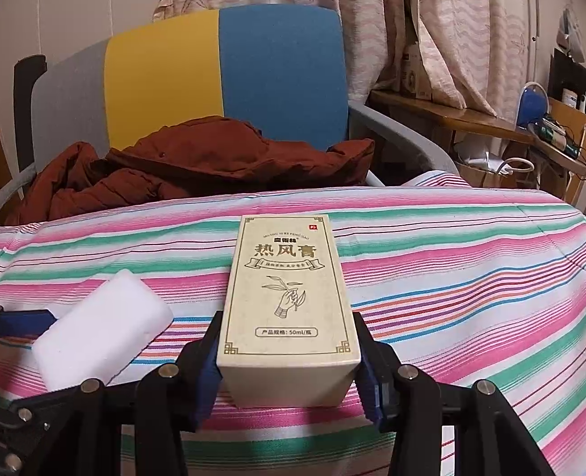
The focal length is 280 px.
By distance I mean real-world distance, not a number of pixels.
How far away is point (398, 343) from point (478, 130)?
79.2 cm

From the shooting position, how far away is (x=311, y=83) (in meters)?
0.724

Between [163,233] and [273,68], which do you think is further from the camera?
[273,68]

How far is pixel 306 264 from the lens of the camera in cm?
12.9

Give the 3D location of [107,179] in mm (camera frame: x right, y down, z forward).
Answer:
(-296, -97, 364)

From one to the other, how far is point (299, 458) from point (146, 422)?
0.261 ft

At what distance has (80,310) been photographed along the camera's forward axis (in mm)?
135

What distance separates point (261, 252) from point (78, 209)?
0.386 m

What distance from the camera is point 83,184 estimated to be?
1.355 ft

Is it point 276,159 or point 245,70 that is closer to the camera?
point 276,159

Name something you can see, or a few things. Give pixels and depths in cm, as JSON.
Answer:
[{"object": "cream cardboard box", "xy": [289, 313], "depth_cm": 10.5}]

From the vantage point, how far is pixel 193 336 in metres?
0.150

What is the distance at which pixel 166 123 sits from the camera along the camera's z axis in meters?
0.698

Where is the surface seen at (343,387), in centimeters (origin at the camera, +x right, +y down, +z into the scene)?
(2.1, 6.1, 10.1)

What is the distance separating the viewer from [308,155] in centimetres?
41.4

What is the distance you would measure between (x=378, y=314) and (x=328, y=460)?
9.4cm

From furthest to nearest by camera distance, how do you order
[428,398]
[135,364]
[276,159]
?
[276,159]
[135,364]
[428,398]

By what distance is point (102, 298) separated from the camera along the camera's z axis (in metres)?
0.145
